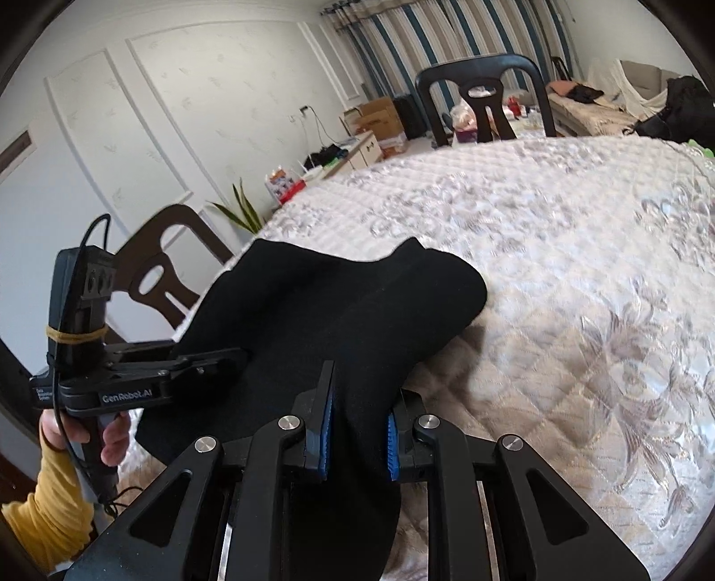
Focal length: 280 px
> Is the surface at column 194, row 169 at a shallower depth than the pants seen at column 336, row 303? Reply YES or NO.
NO
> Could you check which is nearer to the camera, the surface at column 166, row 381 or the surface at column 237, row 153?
surface at column 166, row 381
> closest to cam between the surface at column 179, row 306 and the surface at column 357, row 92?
surface at column 179, row 306
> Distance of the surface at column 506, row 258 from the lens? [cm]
18.1
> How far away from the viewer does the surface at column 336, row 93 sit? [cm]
257.9
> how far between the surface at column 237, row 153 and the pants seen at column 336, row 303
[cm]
189.5
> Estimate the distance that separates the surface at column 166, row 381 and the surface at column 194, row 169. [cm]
169.5
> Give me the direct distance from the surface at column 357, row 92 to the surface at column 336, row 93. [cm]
59.3
